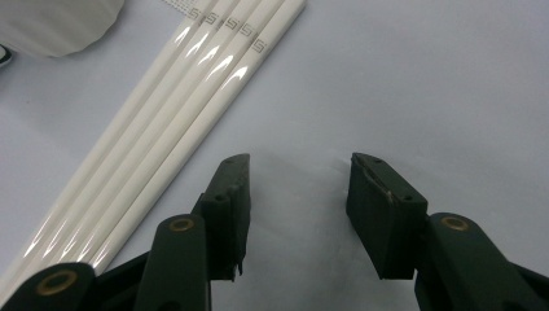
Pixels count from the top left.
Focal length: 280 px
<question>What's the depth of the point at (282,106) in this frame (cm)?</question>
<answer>11.7 centimeters</answer>
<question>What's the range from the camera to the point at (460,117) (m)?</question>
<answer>0.114 meters</answer>
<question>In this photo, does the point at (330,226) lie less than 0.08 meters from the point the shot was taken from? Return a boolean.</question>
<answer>false</answer>
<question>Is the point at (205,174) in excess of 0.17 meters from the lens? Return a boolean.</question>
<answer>false</answer>
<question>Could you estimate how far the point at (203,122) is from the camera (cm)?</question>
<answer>11.4 centimeters</answer>
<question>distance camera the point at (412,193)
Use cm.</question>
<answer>6.9 centimeters</answer>
